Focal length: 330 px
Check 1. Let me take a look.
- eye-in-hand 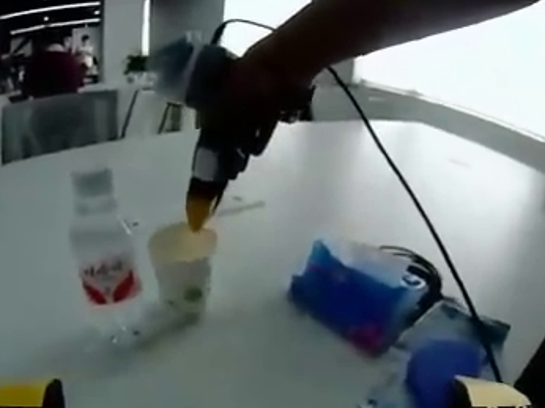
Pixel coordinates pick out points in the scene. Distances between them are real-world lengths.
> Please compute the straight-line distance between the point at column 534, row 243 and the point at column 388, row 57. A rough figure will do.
~2.63 m
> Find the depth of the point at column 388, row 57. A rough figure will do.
~2.71 m
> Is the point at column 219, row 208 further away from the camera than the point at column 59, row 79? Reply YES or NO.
NO
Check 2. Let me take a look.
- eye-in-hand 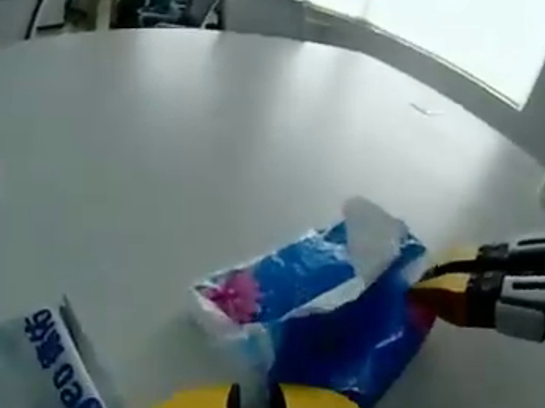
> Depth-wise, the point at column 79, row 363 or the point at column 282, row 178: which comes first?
the point at column 79, row 363
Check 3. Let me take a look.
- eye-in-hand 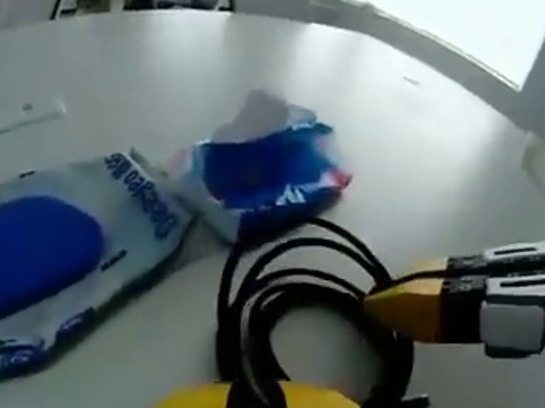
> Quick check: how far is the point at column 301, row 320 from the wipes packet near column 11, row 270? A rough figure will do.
~0.17 m
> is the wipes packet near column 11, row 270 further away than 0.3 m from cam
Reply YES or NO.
NO
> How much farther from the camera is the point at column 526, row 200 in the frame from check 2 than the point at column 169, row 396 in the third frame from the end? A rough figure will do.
0.25 m
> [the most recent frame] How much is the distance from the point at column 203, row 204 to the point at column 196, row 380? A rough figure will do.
~0.11 m
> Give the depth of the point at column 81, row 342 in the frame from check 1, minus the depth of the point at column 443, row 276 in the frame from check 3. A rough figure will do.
0.13 m
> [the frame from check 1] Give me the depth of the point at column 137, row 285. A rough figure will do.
~0.27 m
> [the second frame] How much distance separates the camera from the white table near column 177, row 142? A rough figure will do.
~0.31 m
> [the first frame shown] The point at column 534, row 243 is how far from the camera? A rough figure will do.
~0.55 m
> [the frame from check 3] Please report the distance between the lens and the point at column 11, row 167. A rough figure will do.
~0.22 m
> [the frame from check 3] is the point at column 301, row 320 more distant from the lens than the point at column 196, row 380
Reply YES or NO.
YES
